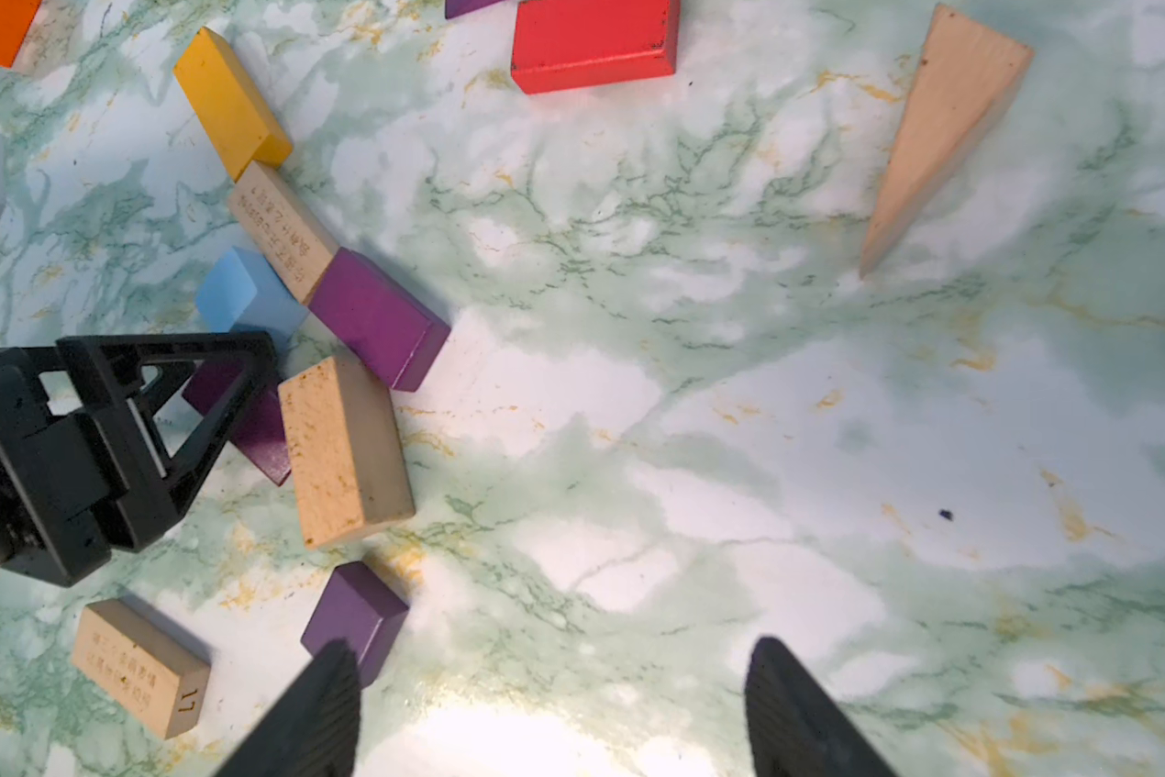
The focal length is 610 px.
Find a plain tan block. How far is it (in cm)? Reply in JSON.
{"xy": [347, 451], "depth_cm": 21.6}
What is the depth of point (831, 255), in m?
0.19
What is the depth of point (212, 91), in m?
0.30
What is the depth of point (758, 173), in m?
0.20
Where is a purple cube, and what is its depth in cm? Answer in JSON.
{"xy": [356, 612], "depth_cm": 22.0}
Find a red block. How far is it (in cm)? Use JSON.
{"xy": [594, 34], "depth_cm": 21.9}
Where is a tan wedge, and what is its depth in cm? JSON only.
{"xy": [943, 116], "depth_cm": 15.5}
